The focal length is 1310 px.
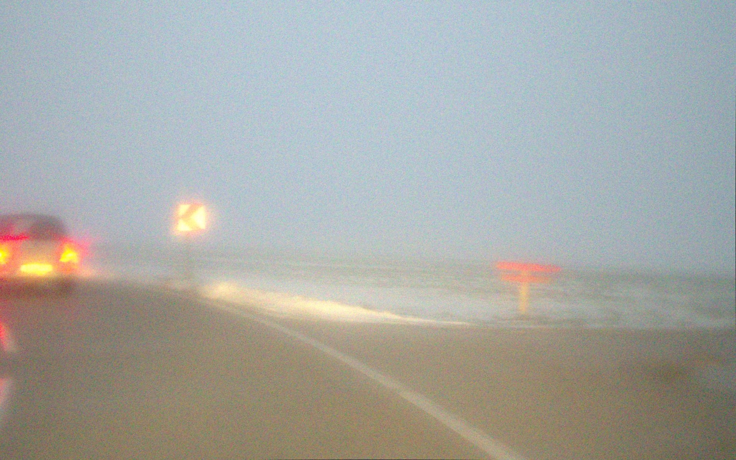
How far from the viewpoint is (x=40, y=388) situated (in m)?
11.7

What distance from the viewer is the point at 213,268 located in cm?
2497

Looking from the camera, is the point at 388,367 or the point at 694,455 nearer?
the point at 694,455

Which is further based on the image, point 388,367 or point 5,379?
point 388,367

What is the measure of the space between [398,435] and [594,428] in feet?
4.62

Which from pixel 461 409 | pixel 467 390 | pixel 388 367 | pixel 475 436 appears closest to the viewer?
pixel 475 436

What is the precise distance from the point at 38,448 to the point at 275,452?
164 cm

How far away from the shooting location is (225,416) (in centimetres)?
1002

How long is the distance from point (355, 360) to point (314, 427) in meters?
3.93

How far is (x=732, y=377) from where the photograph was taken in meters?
12.6

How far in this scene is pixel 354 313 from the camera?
62.2 feet

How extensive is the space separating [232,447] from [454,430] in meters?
1.66

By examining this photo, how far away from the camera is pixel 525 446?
8.79 meters

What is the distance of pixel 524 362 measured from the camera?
13311 mm

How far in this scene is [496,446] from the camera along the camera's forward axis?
880 centimetres

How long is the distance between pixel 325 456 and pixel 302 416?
160cm

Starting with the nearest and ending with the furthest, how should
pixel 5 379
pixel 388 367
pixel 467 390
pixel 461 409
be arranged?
1. pixel 461 409
2. pixel 467 390
3. pixel 5 379
4. pixel 388 367

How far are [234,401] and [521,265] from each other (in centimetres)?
1201

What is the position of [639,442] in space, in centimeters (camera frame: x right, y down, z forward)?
(187, 147, 895)

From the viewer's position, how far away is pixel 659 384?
11848 mm

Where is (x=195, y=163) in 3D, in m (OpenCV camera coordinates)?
(-3.23, -1.18, 24.98)

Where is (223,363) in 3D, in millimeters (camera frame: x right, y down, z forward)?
(-1484, 1439, 13751)
